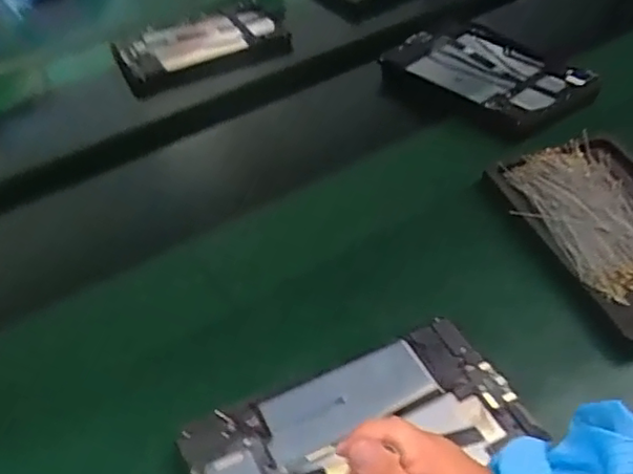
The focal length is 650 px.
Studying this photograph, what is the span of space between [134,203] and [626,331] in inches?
21.82

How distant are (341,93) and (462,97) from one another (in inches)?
6.31

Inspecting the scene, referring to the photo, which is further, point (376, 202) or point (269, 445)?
point (376, 202)

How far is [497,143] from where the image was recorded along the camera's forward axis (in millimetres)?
714

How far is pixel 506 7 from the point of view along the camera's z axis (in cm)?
93.3

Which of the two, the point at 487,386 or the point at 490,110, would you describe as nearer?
the point at 487,386

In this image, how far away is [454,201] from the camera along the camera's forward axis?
67.4cm

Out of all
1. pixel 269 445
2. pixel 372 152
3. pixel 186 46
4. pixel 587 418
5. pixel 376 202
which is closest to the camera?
pixel 587 418

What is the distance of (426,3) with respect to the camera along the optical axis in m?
0.98

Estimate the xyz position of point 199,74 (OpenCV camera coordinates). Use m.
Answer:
(-0.171, -0.237, 0.951)

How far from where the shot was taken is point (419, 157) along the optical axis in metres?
0.74

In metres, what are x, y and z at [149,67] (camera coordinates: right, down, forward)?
(-0.245, -0.248, 0.952)

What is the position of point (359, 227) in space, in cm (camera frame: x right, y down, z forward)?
(4.5, -1.1, 68.6)

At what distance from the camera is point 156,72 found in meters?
0.94

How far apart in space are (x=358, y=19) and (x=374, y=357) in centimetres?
71.3

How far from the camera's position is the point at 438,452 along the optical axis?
37.8 centimetres

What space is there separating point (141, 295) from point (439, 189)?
1.078 ft

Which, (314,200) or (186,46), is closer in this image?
(314,200)

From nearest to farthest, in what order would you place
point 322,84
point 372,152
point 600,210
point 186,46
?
point 600,210
point 372,152
point 322,84
point 186,46

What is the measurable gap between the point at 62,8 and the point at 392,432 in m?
1.18

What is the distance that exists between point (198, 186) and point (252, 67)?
23.9 cm

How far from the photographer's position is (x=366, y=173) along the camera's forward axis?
740 mm

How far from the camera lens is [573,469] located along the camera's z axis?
0.38 metres
